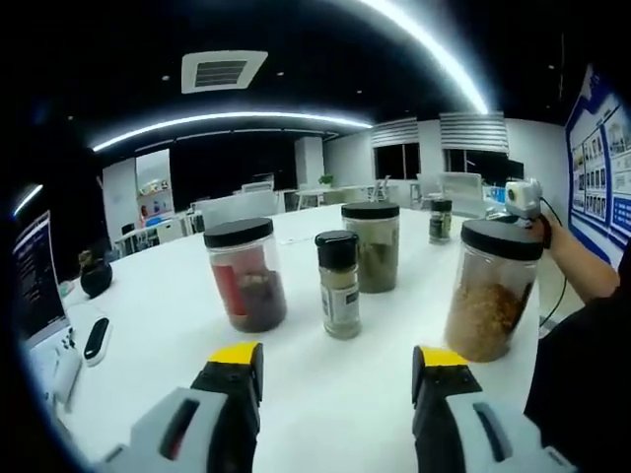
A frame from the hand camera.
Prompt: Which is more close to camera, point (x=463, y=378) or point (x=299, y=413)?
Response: point (x=463, y=378)

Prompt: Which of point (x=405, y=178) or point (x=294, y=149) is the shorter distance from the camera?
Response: point (x=405, y=178)

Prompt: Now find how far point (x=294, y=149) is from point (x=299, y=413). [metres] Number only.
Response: 6.73

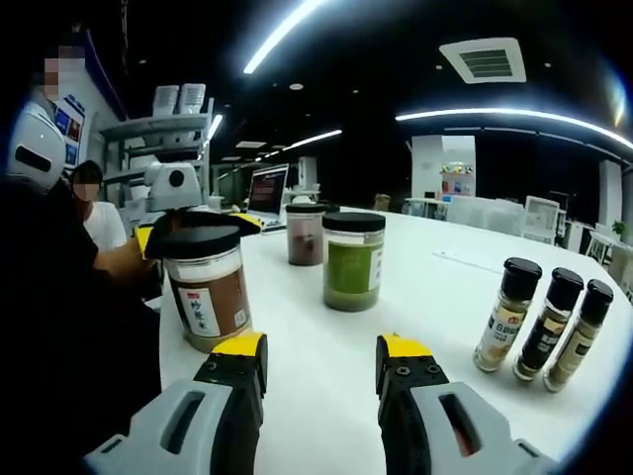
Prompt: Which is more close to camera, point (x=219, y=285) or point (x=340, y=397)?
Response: point (x=340, y=397)

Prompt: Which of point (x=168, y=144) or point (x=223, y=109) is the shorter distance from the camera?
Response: point (x=168, y=144)

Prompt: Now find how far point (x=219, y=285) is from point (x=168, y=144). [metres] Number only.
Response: 3.56

